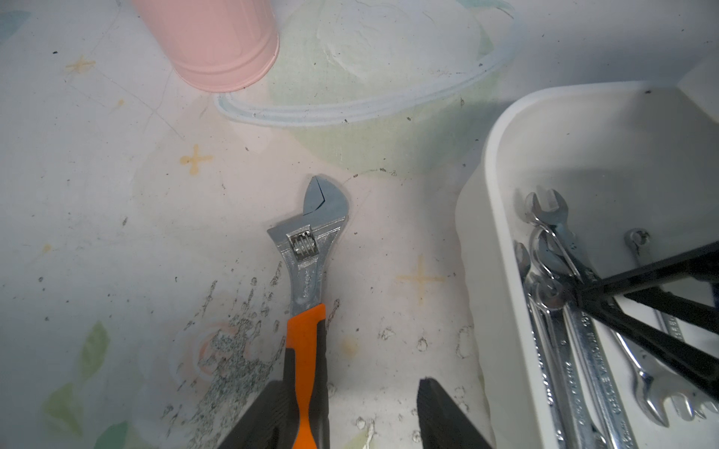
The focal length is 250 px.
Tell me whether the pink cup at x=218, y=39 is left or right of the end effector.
left
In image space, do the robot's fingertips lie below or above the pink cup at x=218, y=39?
below
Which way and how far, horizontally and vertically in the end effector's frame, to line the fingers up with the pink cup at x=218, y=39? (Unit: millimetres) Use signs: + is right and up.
-90, 125
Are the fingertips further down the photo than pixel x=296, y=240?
yes
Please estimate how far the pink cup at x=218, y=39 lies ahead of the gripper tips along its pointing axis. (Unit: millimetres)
148
